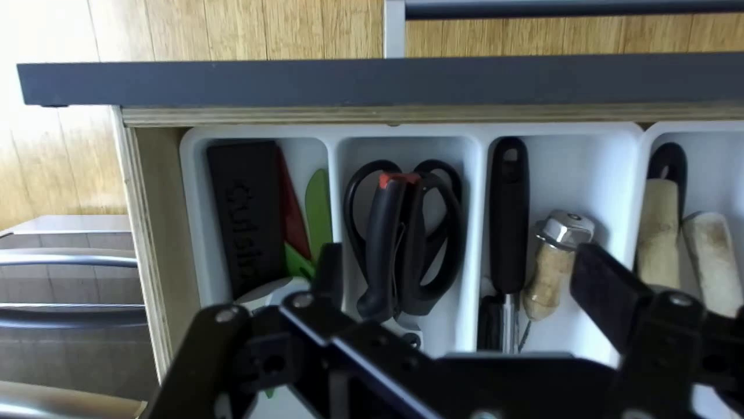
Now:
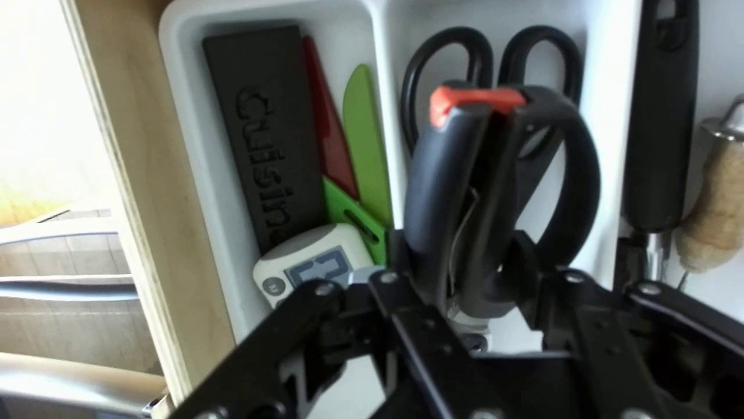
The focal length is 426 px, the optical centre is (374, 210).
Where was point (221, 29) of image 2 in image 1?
[221, 142]
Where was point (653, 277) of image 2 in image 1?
[508, 322]
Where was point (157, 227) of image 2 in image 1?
[167, 281]
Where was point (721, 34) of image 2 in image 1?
[543, 173]
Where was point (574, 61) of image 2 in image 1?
[456, 181]
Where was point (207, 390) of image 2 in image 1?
on the gripper
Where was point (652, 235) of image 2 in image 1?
[507, 295]
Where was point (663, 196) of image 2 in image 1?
[511, 270]
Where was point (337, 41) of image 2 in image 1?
[302, 154]
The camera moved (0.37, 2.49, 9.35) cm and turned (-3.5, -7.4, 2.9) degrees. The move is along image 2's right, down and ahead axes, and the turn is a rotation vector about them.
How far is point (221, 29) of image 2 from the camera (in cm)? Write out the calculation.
Match in image 1: (221, 142)
Lens distortion: small
With the camera's turn undone = (221, 142) rotated by (3.5, 7.4, -2.9) degrees = (276, 124)
Shift in y = 124 − 29 = 95 px
Pixels from centre = 124 − 210 = -86 px
Depth = (focal length × move down − pixels from centre × move ahead) ÷ shift = (426 × 2.49 − (-86) × 9.35) ÷ 95 = (1060.74 − (-804.1)) ÷ 95 = 1864.84 ÷ 95 = 19.6 cm
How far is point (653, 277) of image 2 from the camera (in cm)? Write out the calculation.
Match in image 1: (508, 322)
Lens distortion: small
With the camera's turn undone = (508, 322) rotated by (3.5, 7.4, -2.9) degrees = (574, 291)
Shift in x = 574 − 653 = -79 px
Pixels from centre = 574 − 374 = 200 px
Depth = (focal length × move right − pixels from centre × move ahead) ÷ shift = (426 × 0.37 − 200 × 9.35) ÷ (-79) = (157.62 − 1870) ÷ (-79) = -1712.38 ÷ (-79) = 21.7 cm
